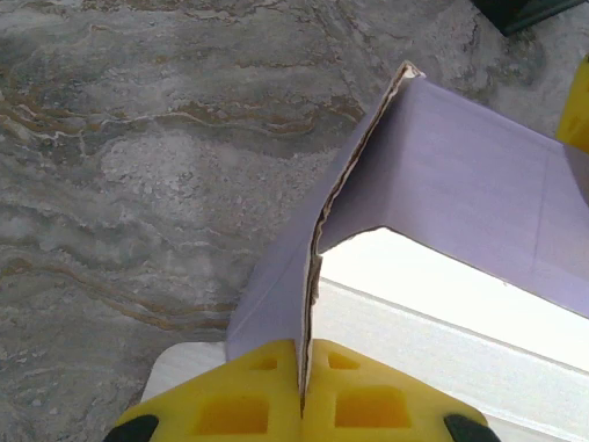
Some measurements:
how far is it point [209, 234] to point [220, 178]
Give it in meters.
approx. 0.034 meters

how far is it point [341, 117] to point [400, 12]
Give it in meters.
approx. 0.141 meters

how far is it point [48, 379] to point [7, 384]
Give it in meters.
approx. 0.014 meters

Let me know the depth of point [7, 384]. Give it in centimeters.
approx. 17.1 centimeters

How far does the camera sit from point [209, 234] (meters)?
approx. 0.224 meters

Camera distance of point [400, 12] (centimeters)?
approx. 36.4 centimeters

